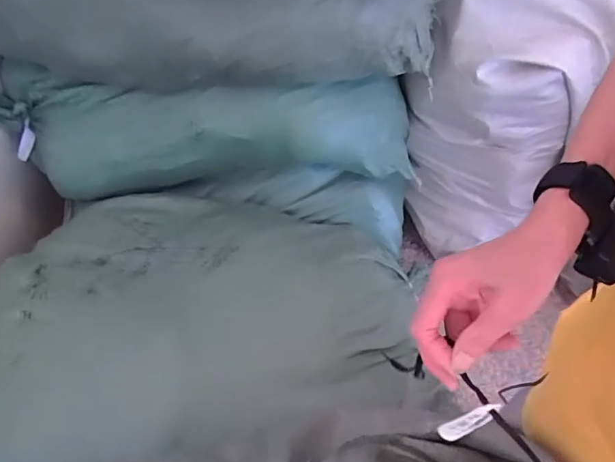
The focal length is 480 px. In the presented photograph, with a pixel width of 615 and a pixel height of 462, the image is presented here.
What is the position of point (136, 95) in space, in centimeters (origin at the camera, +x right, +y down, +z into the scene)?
(-33.9, -27.0, 95.7)

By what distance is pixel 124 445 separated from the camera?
81.7 cm

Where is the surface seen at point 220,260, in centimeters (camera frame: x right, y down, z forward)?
(-16.8, 5.6, 94.4)

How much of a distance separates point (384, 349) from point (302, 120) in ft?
1.72

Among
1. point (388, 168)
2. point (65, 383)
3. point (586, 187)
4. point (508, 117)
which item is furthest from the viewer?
point (388, 168)

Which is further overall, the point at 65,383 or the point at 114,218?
the point at 114,218

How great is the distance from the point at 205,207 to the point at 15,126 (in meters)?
0.43

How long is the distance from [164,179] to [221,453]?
26.18 inches

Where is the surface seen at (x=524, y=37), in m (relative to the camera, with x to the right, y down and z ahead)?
(0.471, -0.420, 1.007)

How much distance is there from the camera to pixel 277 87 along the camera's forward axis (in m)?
1.00

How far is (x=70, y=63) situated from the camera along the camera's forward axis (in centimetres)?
88.0

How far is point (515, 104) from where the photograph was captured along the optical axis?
0.97m

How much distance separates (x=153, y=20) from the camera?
2.612 feet

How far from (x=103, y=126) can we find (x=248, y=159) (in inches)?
12.25

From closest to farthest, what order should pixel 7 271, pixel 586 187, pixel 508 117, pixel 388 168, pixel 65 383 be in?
pixel 586 187
pixel 65 383
pixel 7 271
pixel 508 117
pixel 388 168

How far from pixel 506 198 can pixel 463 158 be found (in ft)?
0.56

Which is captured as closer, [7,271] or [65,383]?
[65,383]

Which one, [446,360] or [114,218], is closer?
[446,360]

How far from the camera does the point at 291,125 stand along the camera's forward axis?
1.06 metres

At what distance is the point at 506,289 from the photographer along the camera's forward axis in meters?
0.34

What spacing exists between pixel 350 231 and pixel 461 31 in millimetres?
534

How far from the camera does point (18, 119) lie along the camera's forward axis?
103.6 centimetres

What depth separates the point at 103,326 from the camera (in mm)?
837
